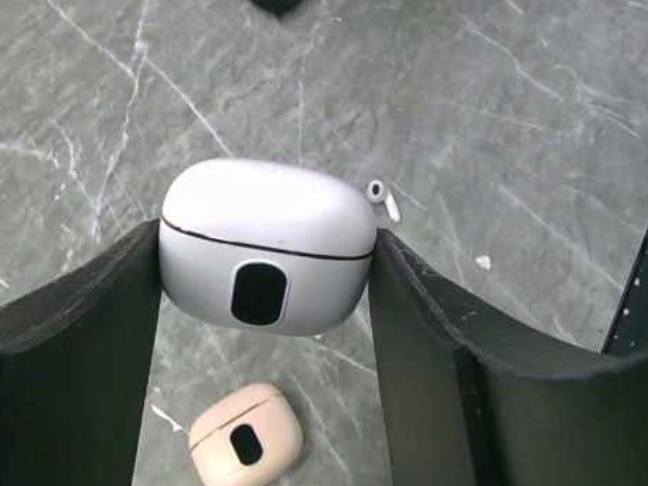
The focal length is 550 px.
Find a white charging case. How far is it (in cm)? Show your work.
Location: (268, 244)
Opposite edges: (160, 232), (369, 261)
Size in the image = √((369 - 160)² + (261 - 232)²) = 211 px
Physical size ≈ 5.0 cm
Distance from the camera = focal length · physical size / size in the image = 550 · 5.0 / 211 = 13.0 cm
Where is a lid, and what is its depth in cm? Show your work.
Location: (245, 202)
Opposite edges: (170, 188), (374, 223)
Size in the image = √((374 - 170)² + (223 - 188)²) = 207 px
Physical size ≈ 5.0 cm
Distance from the camera = focal length · physical size / size in the image = 550 · 5.0 / 207 = 13.3 cm
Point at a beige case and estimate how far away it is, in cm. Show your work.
Location: (235, 465)
Opposite edges: (196, 468), (293, 414)
Size in the image = √((293 - 196)² + (468 - 414)²) = 111 px
Physical size ≈ 5.2 cm
Distance from the camera = focal length · physical size / size in the image = 550 · 5.2 / 111 = 25.8 cm
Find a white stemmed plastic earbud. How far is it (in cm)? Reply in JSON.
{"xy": [379, 188], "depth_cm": 35.7}
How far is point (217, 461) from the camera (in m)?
0.259
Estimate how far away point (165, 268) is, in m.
0.133
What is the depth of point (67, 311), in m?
0.088
